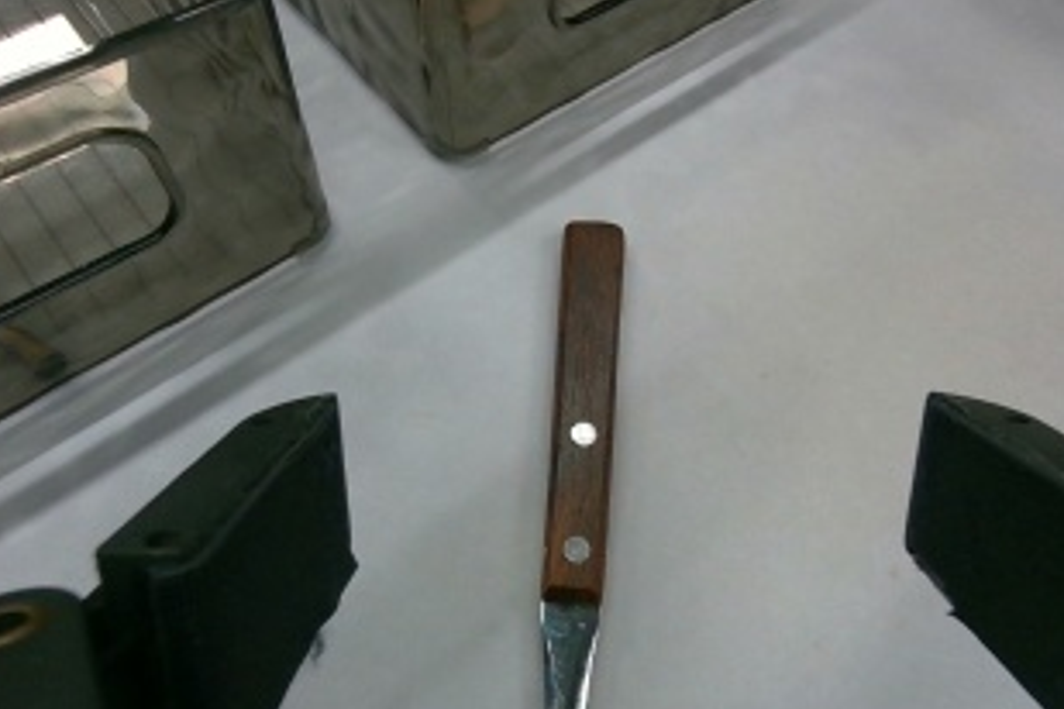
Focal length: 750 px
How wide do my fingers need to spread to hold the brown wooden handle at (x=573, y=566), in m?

0.013

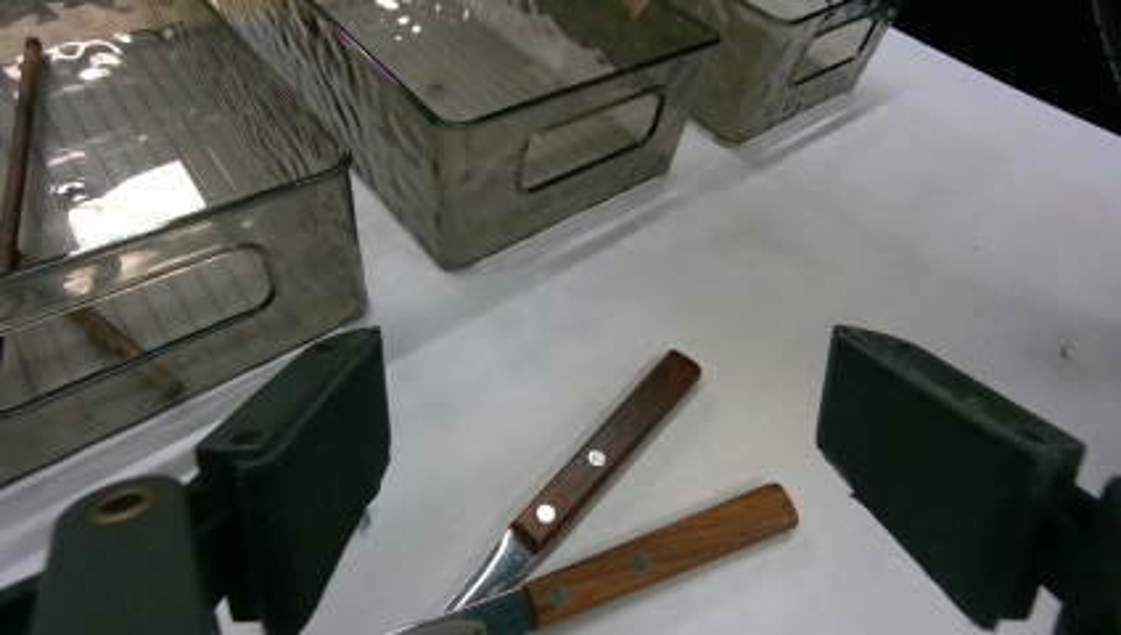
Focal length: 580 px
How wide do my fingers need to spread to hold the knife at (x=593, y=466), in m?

0.015

